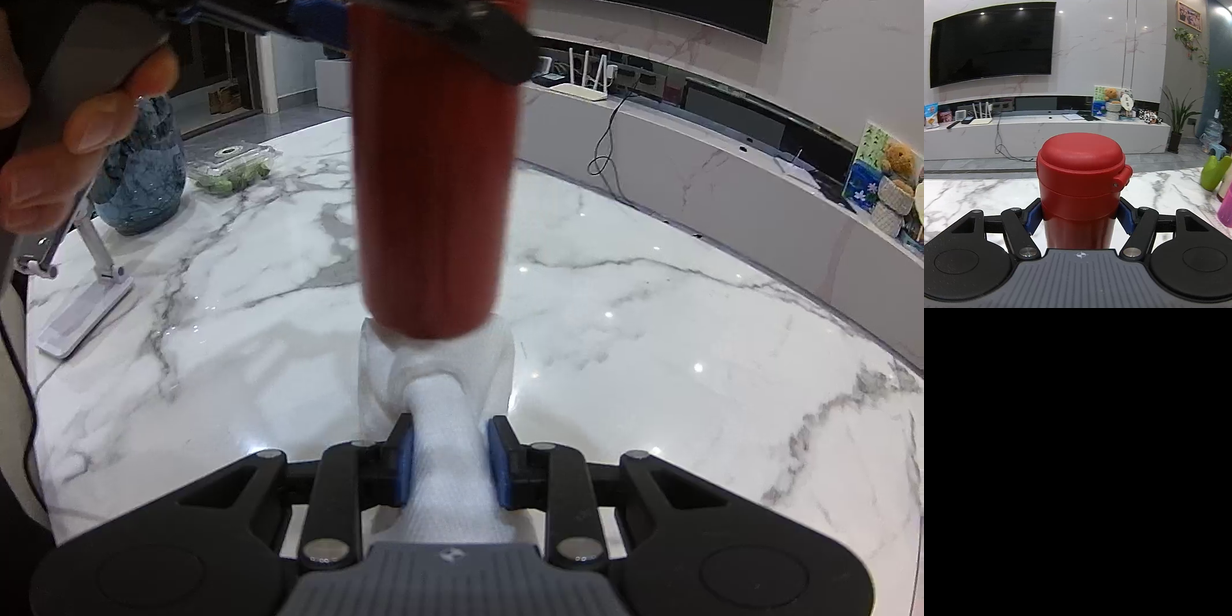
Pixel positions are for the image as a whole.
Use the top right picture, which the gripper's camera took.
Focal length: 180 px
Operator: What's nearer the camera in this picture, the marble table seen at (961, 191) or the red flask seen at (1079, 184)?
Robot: the red flask
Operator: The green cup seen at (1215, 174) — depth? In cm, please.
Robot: about 40.4 cm
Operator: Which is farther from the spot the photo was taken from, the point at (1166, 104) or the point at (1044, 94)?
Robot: the point at (1166, 104)
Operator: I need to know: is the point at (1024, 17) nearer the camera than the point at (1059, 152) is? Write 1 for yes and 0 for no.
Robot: 0
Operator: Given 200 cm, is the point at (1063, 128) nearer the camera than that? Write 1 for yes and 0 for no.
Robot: 1
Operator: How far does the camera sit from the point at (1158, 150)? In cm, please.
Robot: about 164.1 cm
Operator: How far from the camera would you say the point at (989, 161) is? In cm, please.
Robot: about 132.8 cm
